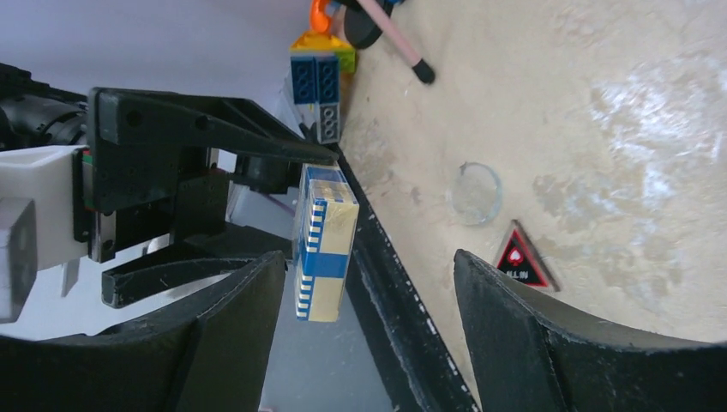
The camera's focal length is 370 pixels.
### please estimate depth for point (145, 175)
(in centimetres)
19.8

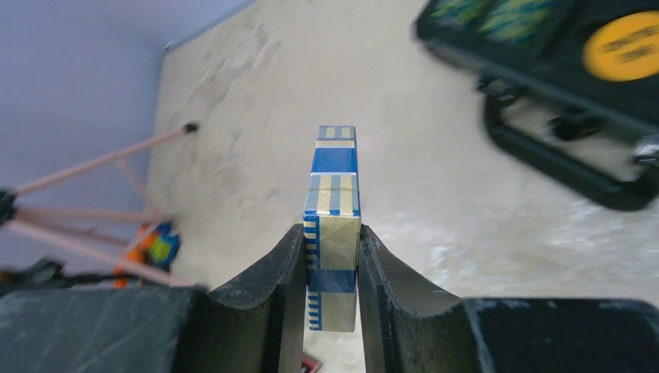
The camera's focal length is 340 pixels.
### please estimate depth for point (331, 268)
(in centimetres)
12.9

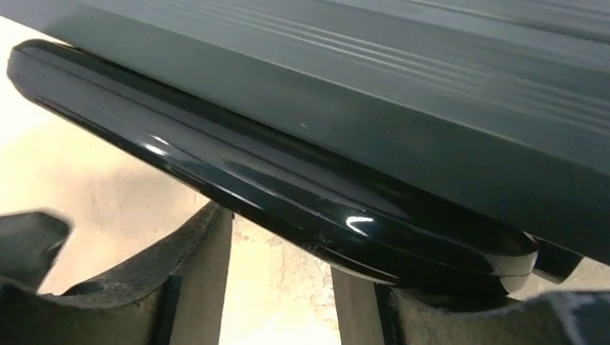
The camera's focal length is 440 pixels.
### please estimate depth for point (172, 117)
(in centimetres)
8.1

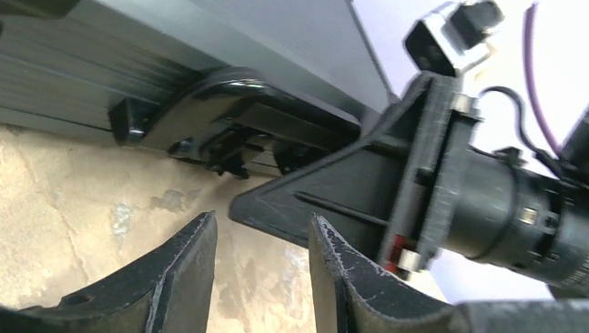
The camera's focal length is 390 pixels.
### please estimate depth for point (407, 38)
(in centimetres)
24.9

